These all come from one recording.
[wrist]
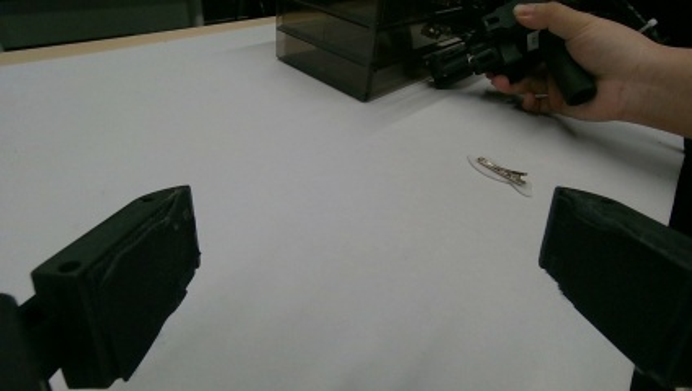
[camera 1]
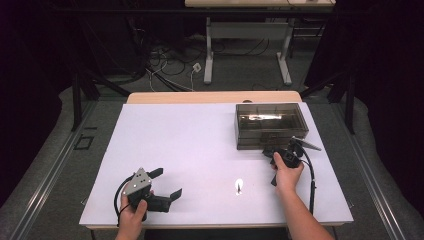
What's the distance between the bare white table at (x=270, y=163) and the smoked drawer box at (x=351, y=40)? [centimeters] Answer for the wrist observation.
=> The distance separating the bare white table at (x=270, y=163) and the smoked drawer box at (x=351, y=40) is roughly 15.4 cm.
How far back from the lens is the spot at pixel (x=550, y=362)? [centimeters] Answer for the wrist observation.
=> The spot at pixel (x=550, y=362) appears at a camera distance of 16.5 cm.
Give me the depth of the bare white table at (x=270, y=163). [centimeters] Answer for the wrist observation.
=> The bare white table at (x=270, y=163) has a depth from the camera of 25.5 cm.
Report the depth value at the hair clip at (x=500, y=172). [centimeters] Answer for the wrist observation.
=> The hair clip at (x=500, y=172) appears at a camera distance of 28.4 cm.
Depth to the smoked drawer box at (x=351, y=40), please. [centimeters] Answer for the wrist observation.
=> Relative to the camera, the smoked drawer box at (x=351, y=40) sits at a depth of 32.8 cm.
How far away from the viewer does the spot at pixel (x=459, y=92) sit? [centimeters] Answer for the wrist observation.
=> The estimated depth of the spot at pixel (x=459, y=92) from the camera is 40.0 cm.
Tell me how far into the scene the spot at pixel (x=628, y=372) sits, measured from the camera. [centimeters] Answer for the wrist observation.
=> The spot at pixel (x=628, y=372) lies at roughly 16.6 cm from the camera.
